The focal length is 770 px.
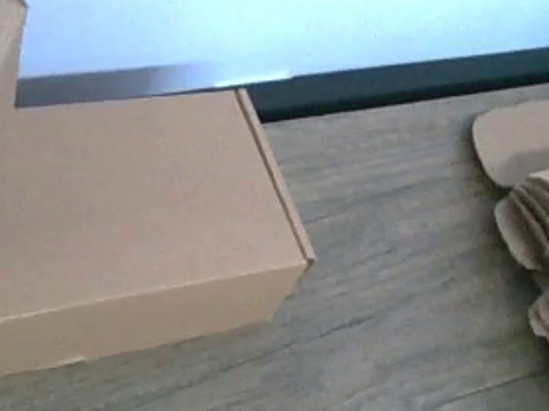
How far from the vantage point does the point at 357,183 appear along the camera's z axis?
425 millimetres

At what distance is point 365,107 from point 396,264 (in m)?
0.107

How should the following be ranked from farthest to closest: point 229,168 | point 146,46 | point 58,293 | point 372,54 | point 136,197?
point 372,54 > point 146,46 > point 229,168 > point 136,197 > point 58,293

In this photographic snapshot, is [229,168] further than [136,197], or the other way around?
[229,168]

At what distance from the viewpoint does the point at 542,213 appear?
41.5 centimetres

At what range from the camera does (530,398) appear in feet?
1.295

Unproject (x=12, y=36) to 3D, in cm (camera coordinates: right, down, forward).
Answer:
(-5.3, -3.4, 15.1)

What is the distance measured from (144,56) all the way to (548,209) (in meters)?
0.216

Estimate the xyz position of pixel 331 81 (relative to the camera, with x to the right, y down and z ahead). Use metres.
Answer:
(0.031, -0.072, 0.468)

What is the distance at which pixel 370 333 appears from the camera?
0.378 metres

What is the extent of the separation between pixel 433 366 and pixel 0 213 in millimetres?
219

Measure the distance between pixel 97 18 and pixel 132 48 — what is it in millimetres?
31

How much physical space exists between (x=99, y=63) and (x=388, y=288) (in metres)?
0.180

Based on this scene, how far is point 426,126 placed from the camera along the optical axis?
1.531 ft

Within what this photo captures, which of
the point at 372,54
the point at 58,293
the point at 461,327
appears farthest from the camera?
the point at 372,54

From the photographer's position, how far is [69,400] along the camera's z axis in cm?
30.3

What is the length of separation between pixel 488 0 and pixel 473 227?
138 millimetres

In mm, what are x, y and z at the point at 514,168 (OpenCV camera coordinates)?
(131, -20, 460)

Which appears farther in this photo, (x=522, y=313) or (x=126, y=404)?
(x=522, y=313)

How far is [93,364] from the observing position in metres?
0.315

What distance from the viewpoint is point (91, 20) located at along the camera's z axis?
338mm

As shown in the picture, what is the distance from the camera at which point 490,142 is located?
466 mm

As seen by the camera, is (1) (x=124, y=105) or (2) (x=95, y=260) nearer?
(2) (x=95, y=260)
